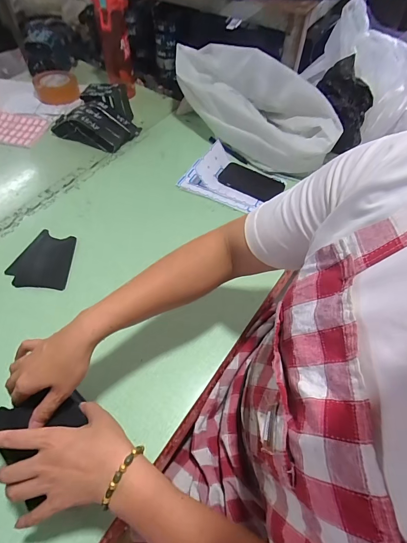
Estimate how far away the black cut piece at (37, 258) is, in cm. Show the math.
Opposite edges: (4, 271), (69, 271)
Actual size ≈ 12.8 cm
Size in the image = 69 - 4 = 65 px
Focal length ≈ 320 px
Distance from the camera = focal length * actual size / size in the image = 320 * 12.8 / 65 = 63.0 cm
